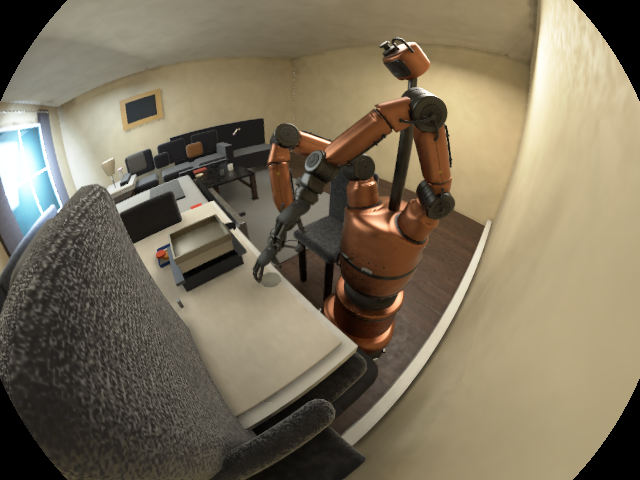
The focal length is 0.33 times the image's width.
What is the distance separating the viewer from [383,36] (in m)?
2.094

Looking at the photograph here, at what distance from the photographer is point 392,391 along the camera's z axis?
932mm

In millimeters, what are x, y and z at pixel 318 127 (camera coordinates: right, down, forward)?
(-36, -2724, 4592)

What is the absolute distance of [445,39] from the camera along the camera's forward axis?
1.581 m

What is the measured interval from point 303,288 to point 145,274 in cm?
142.0

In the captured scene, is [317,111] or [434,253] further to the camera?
[317,111]

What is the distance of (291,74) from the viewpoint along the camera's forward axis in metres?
4.271

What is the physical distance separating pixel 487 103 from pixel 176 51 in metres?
4.896

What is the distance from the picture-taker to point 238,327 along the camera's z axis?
61.7 cm

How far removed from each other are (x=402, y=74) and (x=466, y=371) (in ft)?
2.988

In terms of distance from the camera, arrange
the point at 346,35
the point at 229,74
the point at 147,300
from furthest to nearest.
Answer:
the point at 229,74 → the point at 346,35 → the point at 147,300

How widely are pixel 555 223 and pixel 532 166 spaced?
0.863 metres

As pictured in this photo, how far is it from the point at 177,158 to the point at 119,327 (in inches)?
168.62

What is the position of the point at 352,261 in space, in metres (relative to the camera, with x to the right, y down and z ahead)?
(0.131, 0.086, 0.836)

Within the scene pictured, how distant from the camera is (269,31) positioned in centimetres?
201.9

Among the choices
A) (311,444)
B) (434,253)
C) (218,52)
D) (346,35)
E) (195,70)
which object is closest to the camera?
(311,444)

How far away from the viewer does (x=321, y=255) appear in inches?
52.14

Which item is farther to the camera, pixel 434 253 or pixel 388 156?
pixel 388 156

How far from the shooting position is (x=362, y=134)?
0.424m

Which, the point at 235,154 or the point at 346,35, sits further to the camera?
the point at 235,154

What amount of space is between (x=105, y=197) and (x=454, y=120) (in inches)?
145.10

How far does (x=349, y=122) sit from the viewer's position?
12.753 feet

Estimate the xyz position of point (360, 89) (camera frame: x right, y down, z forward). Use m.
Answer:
(0.788, -2.927, 3.308)
